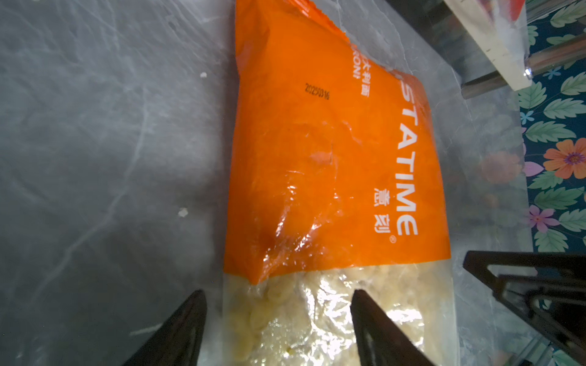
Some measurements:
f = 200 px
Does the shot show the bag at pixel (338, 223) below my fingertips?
no
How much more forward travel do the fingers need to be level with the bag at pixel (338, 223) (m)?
0.030
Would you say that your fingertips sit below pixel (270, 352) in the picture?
no
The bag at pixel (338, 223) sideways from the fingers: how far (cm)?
right: 3.3
